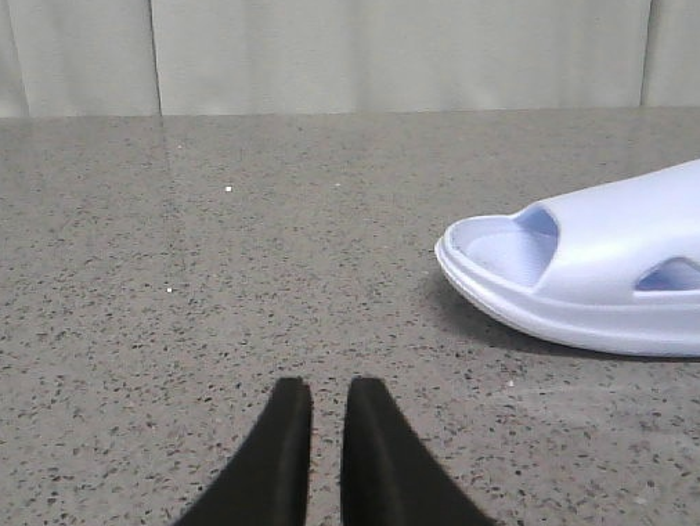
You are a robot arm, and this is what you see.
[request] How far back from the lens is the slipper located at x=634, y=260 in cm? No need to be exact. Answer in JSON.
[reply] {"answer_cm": 27}
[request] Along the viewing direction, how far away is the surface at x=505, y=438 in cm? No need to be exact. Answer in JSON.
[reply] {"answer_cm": 24}
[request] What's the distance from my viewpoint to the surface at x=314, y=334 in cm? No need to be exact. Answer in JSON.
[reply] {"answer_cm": 29}
